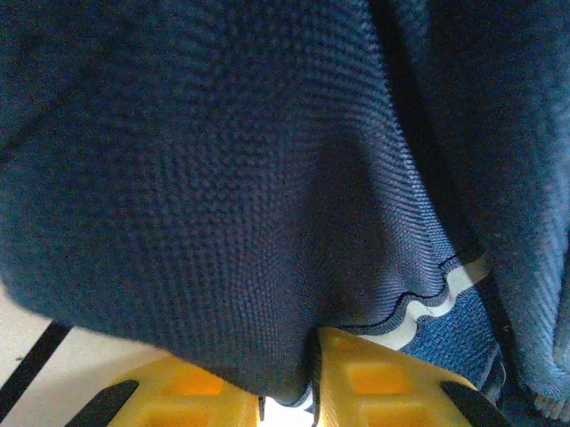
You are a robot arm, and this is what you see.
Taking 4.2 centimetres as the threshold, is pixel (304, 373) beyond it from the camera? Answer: yes
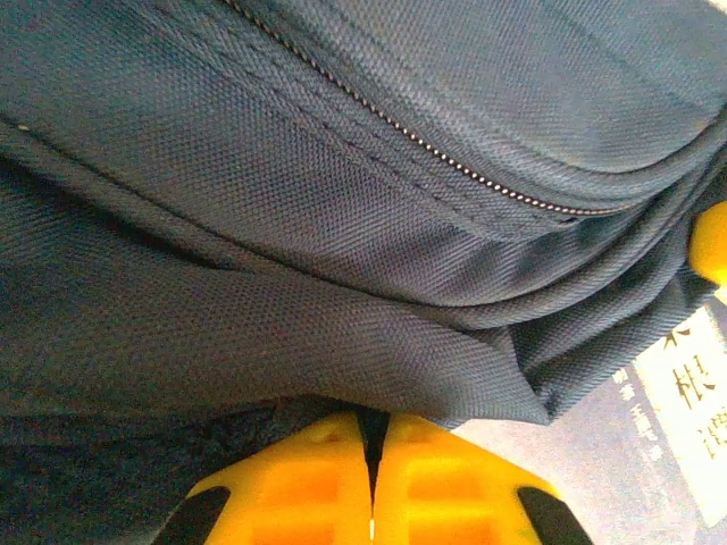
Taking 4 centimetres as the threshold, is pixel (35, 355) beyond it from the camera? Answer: yes
